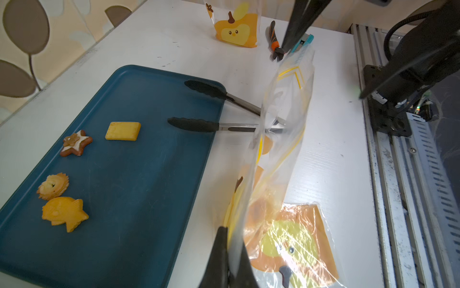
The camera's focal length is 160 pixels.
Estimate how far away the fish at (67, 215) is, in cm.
22.5
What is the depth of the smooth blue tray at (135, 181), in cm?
27.4
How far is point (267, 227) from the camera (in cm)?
24.2
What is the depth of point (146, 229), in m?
0.233
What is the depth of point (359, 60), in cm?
43.5
